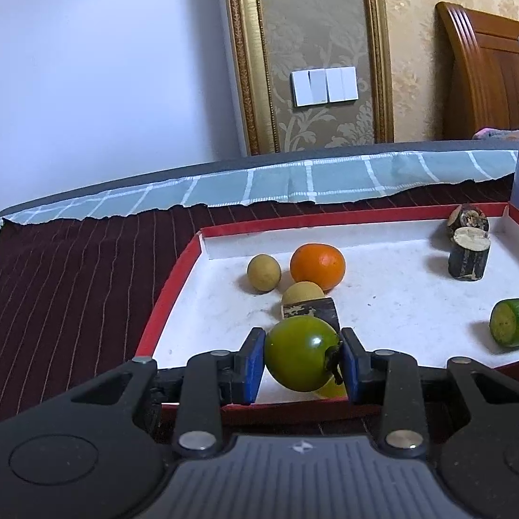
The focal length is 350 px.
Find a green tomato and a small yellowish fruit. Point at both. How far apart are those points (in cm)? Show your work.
Green tomato: at (298, 343), depth: about 13.7 cm
Small yellowish fruit: at (264, 272), depth: about 28.0 cm
Gap across the image: about 3.4 cm
Depth gap = 28.0 - 13.7 = 14.3 cm
Straight-line distance = sqrt(gap across the image^2 + depth gap^2) = sqrt(3.4^2 + 14.3^2) = 14.7 cm
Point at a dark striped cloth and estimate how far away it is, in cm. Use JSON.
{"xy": [62, 298], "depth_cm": 30.8}
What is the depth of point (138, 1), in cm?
64.4
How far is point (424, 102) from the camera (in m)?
0.990
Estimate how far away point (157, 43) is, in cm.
71.8
